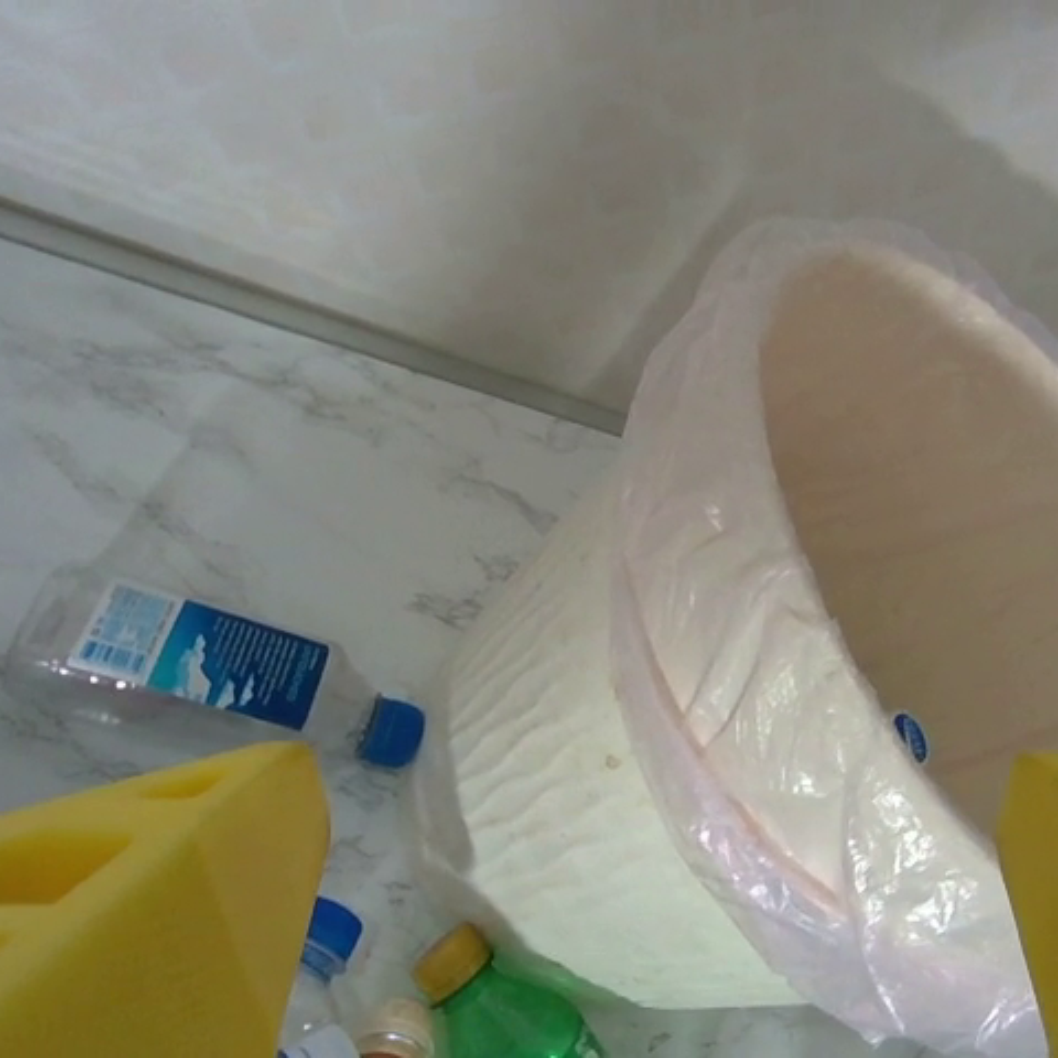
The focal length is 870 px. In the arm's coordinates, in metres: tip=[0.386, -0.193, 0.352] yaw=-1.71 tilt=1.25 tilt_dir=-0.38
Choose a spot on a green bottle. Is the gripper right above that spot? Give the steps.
Green bottle: pixel (503, 1015)
Going straight down, the gripper lands at: (125, 1056)
Error right in the picture ~ 0.130 m
Error up in the picture ~ 0.021 m
Picture right, in the arm's axes = (cos(yaw), sin(yaw)) = (cos(-1.71), sin(-1.71)) = (-0.139, -0.990)
Picture up, in the arm's axes = (-sin(yaw), cos(yaw)) = (0.990, -0.139)
Move = error right * picture right + error up * picture up = 0.130 * (-0.139, -0.990) + 0.021 * (0.990, -0.139) = (0.003, -0.132) m
Target = tip + move = (0.386, -0.193) + (0.003, -0.132) = (0.389, -0.325) m
Length of the move = sqrt(0.003**2 + (-0.132)**2) = 0.132 m
Lined up (within 0.02 m)? 0.132 >= 0.02, so no
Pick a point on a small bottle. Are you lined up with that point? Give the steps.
Small bottle: pixel (111, 649)
Going straight down, the gripper lands at: (125, 1056)
Error right in the picture ~ -0.060 m
Error up in the picture ~ 0.127 m
Picture right, in the arm's axes = (cos(yaw), sin(yaw)) = (cos(-1.71), sin(-1.71)) = (-0.139, -0.990)
Picture up, in the arm's axes = (-sin(yaw), cos(yaw)) = (0.990, -0.139)
Move = error right * picture right + error up * picture up = -0.060 * (-0.139, -0.990) + 0.127 * (0.990, -0.139) = (0.134, 0.042) m
Target = tip + move = (0.386, -0.193) + (0.134, 0.042) = (0.520, -0.151) m
Length of the move = sqrt(0.134**2 + 0.042**2) = 0.140 m
Lined up (within 0.02 m)? 0.140 >= 0.02, so no
